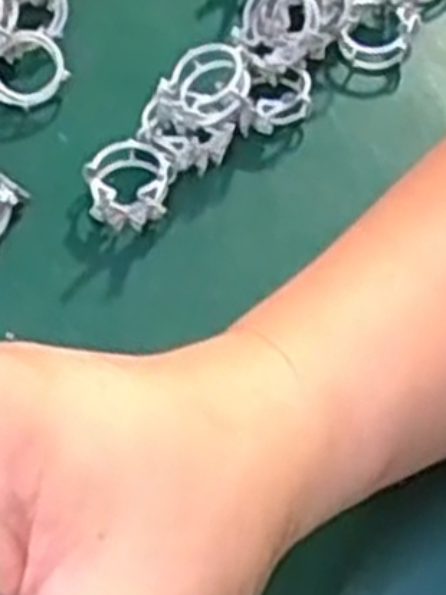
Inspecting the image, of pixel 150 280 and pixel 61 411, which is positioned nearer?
pixel 61 411

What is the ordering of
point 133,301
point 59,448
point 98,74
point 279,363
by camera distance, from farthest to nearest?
point 98,74
point 133,301
point 279,363
point 59,448

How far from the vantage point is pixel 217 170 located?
35.2 centimetres

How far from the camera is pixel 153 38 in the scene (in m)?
0.387

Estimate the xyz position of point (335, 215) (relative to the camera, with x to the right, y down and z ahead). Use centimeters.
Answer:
(3.4, -2.5, 34.6)

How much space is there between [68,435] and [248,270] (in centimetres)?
14.8

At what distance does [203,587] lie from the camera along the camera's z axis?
20.5cm

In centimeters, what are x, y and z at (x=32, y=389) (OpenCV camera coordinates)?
(-3.3, 1.6, 20.0)

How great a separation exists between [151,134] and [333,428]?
0.146 metres

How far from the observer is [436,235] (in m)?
0.255

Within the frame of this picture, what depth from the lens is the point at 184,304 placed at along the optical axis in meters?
0.333

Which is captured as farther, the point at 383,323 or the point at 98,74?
the point at 98,74

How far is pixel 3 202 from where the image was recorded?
1.088ft

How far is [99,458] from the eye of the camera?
0.199m

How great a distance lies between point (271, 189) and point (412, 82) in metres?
0.065

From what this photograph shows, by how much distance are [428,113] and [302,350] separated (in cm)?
15.7

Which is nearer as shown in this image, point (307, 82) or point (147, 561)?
point (147, 561)

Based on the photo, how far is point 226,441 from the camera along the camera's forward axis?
214mm

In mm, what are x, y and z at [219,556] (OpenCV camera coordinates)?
(-1, 45, 207)

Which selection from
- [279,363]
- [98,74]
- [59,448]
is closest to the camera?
[59,448]

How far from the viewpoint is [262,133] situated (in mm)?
358

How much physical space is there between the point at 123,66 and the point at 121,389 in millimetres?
194

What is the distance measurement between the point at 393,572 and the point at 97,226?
12.9 cm
